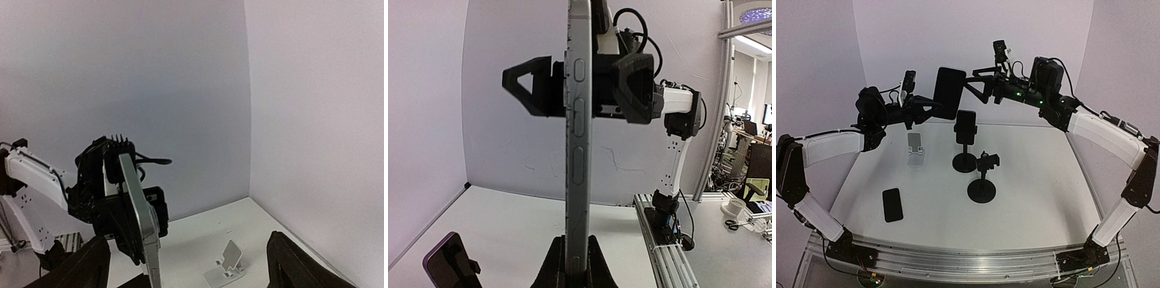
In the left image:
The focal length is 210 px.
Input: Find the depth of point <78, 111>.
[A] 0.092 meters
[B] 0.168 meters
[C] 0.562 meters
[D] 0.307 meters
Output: [C] 0.562 meters
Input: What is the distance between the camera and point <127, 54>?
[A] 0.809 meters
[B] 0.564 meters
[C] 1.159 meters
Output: [B] 0.564 meters
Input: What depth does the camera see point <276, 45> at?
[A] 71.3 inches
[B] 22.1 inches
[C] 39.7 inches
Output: [B] 22.1 inches
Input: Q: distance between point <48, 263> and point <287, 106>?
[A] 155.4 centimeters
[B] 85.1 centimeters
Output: [B] 85.1 centimeters
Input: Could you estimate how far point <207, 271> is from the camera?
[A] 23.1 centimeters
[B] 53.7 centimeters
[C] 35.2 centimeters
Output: [B] 53.7 centimeters
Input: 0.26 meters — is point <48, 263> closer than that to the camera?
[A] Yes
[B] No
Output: [B] No
